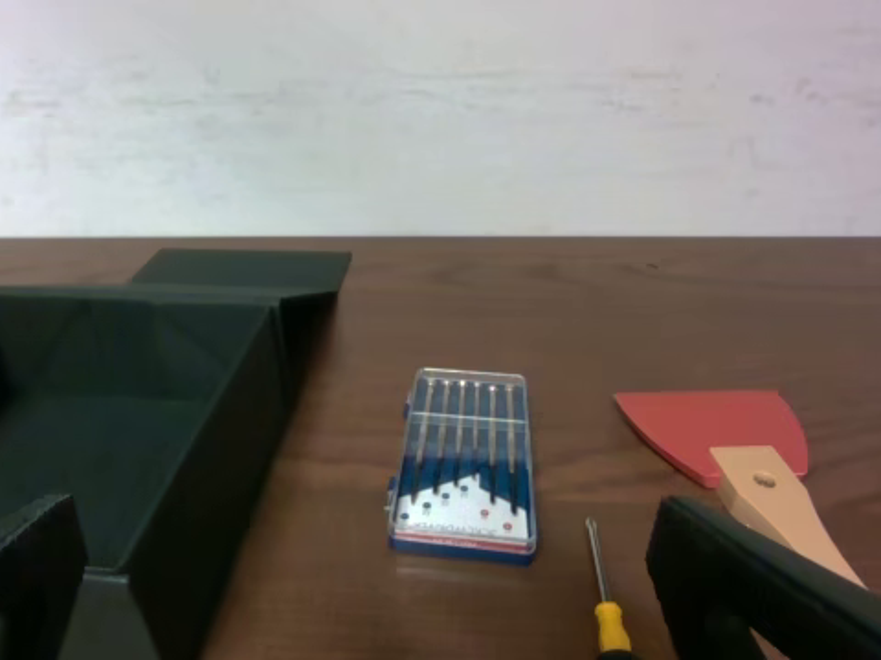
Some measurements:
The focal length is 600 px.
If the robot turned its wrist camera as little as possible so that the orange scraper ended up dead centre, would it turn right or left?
Right
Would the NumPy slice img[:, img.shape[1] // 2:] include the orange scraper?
Yes
